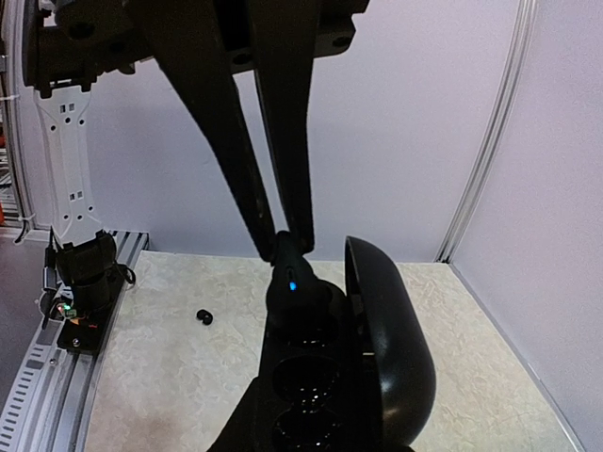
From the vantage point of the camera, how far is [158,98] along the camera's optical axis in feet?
1.683

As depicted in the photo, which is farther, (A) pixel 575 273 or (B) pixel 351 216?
(B) pixel 351 216

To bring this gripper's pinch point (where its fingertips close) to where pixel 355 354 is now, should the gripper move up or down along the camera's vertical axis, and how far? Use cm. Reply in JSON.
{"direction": "up", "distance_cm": 2.0}

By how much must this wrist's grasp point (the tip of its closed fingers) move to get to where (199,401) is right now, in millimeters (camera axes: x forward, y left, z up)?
(256, 132, -170)

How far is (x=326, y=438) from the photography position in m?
0.061

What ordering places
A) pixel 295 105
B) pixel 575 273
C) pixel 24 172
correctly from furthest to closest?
pixel 24 172 > pixel 575 273 > pixel 295 105

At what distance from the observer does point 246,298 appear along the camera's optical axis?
1.746 ft

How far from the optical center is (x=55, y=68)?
23.0 centimetres

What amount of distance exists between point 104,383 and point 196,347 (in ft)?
0.474

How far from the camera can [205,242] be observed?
679 mm

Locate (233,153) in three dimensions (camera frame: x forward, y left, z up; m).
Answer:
(0.074, 0.017, 0.017)

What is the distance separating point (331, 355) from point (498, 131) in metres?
0.740

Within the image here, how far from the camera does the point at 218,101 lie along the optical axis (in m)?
0.068

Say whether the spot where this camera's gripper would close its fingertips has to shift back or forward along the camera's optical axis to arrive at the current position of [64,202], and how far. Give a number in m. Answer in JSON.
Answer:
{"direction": "forward", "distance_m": 0.211}

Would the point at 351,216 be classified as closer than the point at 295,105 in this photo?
No

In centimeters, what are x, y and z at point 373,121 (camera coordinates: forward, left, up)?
(59.5, -13.8, 20.3)

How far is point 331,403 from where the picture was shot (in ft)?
0.222

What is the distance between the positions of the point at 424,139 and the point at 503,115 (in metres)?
0.210

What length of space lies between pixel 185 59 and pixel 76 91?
0.311 metres

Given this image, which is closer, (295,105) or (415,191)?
(295,105)

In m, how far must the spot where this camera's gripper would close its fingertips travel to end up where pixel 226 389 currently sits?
0.340

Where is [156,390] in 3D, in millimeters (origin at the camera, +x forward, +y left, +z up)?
(346, 187, -212)

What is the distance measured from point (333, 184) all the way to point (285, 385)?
596 millimetres

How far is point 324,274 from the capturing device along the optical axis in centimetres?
63.5

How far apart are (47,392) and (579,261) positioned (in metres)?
0.843

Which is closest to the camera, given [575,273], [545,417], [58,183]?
[58,183]

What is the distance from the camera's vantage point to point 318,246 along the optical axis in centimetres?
72.3
